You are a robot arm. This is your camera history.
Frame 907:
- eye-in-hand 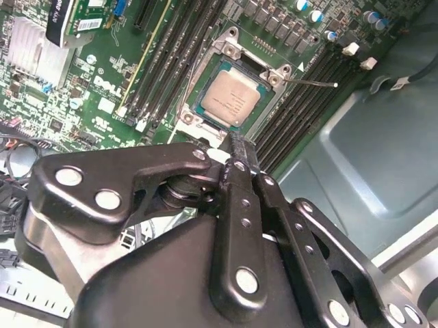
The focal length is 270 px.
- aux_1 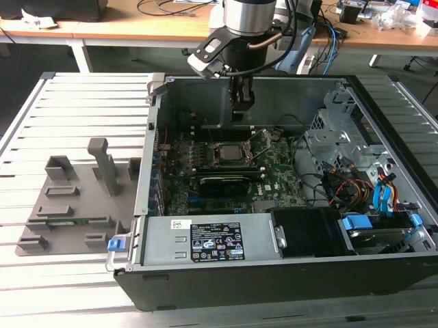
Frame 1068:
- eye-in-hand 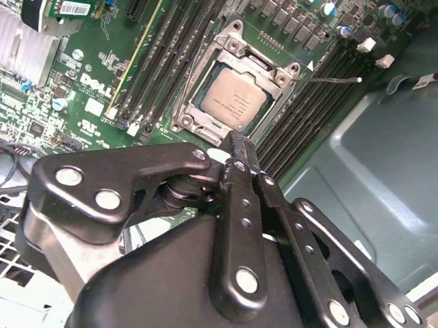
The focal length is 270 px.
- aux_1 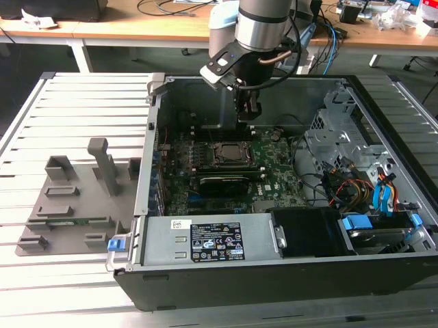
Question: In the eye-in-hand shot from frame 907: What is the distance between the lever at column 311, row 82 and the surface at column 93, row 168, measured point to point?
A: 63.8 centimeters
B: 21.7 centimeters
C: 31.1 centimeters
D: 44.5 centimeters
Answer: B

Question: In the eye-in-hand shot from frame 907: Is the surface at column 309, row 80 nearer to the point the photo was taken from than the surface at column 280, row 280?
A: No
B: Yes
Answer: A

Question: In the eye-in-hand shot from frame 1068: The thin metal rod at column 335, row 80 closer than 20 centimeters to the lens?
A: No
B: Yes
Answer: B

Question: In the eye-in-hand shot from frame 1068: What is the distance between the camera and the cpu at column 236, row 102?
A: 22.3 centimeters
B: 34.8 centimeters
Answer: A

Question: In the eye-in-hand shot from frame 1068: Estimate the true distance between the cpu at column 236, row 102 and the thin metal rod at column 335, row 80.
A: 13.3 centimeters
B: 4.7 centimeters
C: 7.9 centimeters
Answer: C

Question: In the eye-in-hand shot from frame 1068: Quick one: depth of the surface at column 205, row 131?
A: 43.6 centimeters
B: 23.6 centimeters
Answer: B

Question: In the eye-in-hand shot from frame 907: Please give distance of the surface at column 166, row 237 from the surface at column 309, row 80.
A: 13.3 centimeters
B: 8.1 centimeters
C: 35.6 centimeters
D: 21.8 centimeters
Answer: D

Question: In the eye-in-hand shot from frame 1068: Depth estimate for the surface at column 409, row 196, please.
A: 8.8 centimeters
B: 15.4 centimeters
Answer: B

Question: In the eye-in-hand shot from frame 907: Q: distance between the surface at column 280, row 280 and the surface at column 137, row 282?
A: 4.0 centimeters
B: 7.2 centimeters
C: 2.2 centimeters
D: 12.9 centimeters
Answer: A

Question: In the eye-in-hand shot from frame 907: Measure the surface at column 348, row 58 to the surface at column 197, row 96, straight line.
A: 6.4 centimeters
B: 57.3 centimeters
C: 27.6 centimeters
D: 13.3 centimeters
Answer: D

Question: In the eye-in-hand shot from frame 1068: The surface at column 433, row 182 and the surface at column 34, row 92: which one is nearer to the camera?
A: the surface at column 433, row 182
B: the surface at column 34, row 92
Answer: A

